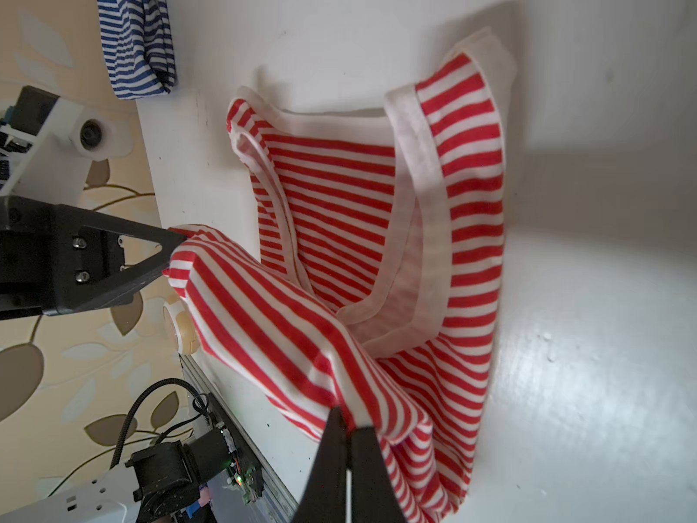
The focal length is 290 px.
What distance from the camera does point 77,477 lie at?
2.122ft

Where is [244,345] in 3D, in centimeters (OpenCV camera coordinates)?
(-4.1, 3.1, 11.6)

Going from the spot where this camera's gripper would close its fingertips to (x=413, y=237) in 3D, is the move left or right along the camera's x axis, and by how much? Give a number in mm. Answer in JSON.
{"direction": "right", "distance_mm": 35}

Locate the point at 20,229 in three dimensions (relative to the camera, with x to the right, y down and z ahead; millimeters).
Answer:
(-208, -19, 184)

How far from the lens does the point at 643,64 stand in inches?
3.29

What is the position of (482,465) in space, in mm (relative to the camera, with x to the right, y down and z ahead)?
(72, 103, 160)

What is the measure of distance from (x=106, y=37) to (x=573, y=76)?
0.594m

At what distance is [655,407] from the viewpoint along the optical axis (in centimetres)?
10.2

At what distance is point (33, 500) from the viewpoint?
60.4cm

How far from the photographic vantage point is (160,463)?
448mm

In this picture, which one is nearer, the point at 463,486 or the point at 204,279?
the point at 204,279

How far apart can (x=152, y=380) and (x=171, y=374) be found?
0.139ft

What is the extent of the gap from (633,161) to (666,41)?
0.098 feet

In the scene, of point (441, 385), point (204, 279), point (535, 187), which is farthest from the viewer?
point (441, 385)

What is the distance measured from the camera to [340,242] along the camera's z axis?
0.192 metres

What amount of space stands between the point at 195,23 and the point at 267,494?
582 millimetres

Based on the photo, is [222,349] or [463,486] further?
[463,486]

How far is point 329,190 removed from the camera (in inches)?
7.44

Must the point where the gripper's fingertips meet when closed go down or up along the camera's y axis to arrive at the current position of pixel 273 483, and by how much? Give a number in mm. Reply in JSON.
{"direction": "down", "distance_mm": 250}

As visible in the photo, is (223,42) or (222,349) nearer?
(222,349)

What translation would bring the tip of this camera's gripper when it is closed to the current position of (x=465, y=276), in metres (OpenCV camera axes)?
(0.053, -0.042, 0.033)

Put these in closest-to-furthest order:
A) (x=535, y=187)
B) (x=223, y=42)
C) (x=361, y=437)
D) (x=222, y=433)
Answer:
(x=361, y=437) → (x=535, y=187) → (x=223, y=42) → (x=222, y=433)

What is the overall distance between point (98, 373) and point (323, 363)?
772 mm

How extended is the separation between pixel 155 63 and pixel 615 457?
0.481 metres

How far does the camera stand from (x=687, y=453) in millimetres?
99

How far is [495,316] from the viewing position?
0.128 metres

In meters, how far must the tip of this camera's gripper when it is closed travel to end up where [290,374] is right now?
0.024
